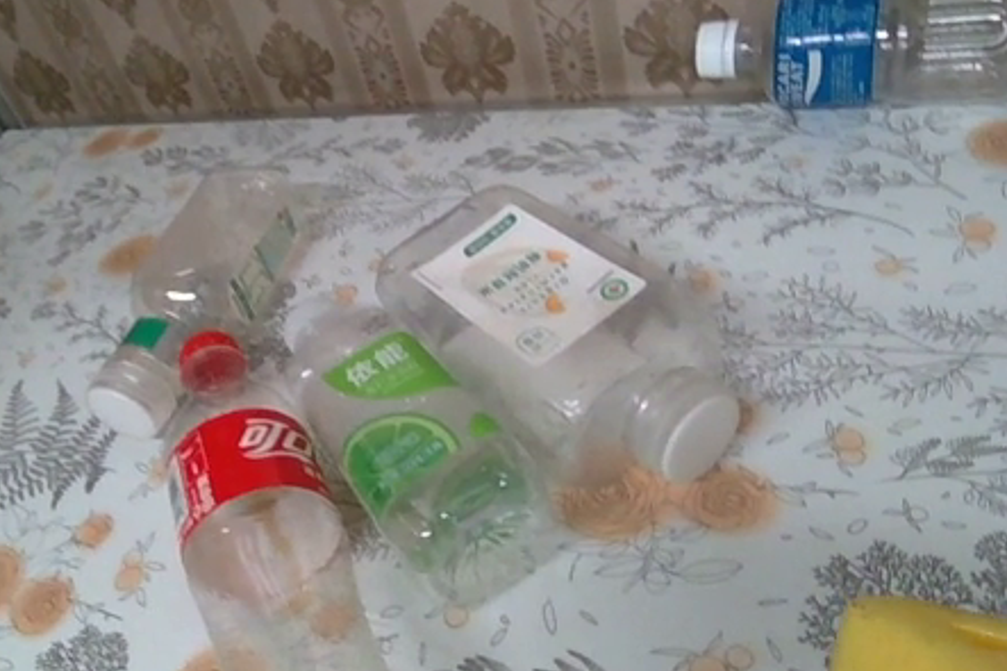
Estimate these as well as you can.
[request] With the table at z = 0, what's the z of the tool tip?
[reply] 0.215 m.
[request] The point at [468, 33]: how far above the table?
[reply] 0.036 m.
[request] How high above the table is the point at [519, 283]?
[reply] 0.051 m.
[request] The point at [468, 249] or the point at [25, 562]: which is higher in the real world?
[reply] The point at [468, 249].
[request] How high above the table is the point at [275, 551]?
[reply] 0.046 m.
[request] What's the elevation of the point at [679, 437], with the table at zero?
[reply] 0.039 m.
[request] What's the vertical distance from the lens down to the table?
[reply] 0.300 m.
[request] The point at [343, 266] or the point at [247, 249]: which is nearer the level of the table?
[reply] The point at [343, 266].
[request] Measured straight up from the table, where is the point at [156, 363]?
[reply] 0.042 m.
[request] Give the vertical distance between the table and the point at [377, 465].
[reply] 0.056 m.
